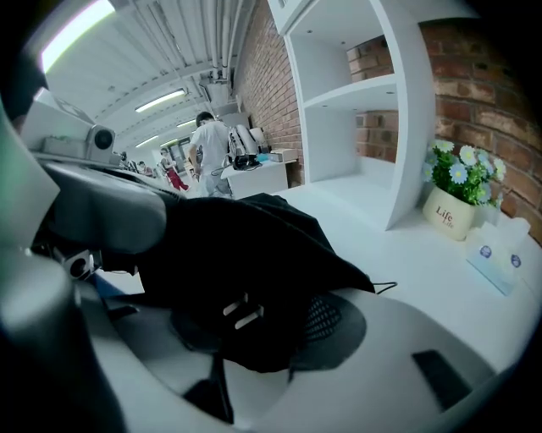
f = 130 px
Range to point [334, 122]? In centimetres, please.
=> Around 33.2 centimeters
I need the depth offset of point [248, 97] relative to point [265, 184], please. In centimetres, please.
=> Around 63.7 centimeters
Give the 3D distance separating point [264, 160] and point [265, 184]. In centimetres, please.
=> Around 30.4 centimeters
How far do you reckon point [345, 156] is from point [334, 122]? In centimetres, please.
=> Around 13.3 centimeters
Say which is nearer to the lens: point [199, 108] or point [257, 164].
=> Point [257, 164]
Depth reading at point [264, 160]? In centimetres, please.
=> Around 114.8 centimeters
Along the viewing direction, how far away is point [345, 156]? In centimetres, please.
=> Around 40.3 centimeters
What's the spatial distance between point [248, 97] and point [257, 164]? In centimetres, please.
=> Around 163.3 centimeters
